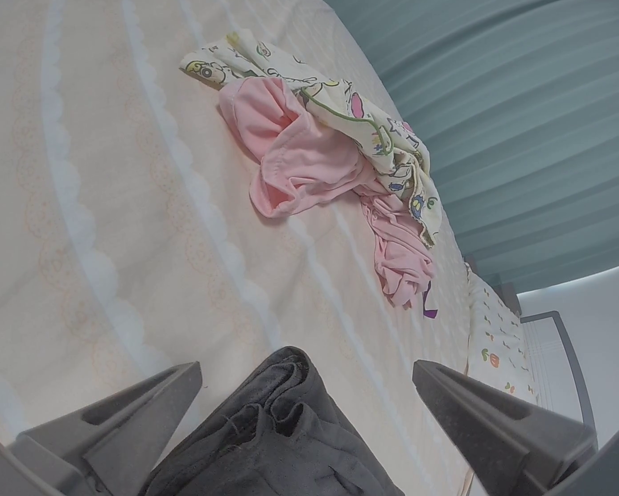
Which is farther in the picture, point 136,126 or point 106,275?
point 136,126

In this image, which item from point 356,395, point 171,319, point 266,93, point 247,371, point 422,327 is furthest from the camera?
point 422,327

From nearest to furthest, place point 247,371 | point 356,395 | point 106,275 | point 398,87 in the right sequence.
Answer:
1. point 106,275
2. point 247,371
3. point 356,395
4. point 398,87

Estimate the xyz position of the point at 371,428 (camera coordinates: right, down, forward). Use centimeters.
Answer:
(7.0, 19.9, 21.0)

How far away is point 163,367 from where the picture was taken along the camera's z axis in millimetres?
104

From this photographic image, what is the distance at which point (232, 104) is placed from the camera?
165 millimetres

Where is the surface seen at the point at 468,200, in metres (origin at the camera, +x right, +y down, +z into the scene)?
(0.973, -0.295, 1.239)

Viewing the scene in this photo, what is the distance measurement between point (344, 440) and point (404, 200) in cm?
29.3

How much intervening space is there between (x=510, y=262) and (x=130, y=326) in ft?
5.88

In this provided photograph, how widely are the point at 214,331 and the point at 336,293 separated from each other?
0.13 metres

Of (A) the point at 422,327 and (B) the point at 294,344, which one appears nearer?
(B) the point at 294,344

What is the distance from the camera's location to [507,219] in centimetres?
114.2

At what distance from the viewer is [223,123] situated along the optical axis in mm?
181

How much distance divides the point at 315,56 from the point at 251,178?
0.41m

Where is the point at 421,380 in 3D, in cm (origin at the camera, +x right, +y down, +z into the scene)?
(4.7, 5.5, 8.2)

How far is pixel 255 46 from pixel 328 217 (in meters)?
0.21

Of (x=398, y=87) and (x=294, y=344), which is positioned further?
(x=398, y=87)

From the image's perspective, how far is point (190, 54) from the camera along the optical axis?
0.533ft

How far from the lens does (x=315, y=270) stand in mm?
217

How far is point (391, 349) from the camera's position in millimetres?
282

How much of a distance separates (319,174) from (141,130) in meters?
0.15

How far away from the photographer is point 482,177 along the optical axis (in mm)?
1142

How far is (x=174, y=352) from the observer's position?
112 mm
